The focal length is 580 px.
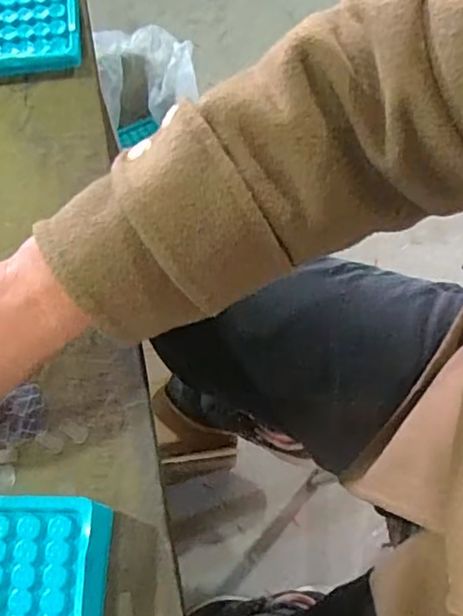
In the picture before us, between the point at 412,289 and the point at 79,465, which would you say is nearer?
the point at 79,465

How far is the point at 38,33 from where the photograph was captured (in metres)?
0.43

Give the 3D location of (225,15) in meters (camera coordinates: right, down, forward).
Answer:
(-0.014, -0.669, 1.435)

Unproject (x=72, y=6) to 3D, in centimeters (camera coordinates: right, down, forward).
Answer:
(-11.1, -20.9, 43.5)

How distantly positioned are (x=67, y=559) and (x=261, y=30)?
1.40m

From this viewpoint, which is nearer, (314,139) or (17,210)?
(314,139)

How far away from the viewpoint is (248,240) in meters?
0.29

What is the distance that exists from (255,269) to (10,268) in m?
0.12

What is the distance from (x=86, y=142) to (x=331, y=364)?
24.5 centimetres

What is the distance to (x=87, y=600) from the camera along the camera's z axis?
266mm

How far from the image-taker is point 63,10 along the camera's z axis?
1.438 feet

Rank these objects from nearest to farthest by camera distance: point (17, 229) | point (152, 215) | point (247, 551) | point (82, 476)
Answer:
point (152, 215), point (82, 476), point (17, 229), point (247, 551)

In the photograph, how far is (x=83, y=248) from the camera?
27.4 cm

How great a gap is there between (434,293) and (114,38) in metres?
0.73

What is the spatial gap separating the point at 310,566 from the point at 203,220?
806mm

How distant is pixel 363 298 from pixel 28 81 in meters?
0.29

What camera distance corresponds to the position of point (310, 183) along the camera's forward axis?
28.9cm

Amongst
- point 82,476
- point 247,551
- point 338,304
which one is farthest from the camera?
point 247,551

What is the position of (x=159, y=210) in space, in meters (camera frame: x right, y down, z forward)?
(-0.033, -0.044, 0.273)

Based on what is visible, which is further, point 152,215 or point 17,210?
point 17,210

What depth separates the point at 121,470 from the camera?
0.31m

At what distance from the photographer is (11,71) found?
1.393 ft

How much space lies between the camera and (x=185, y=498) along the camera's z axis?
37.46 inches
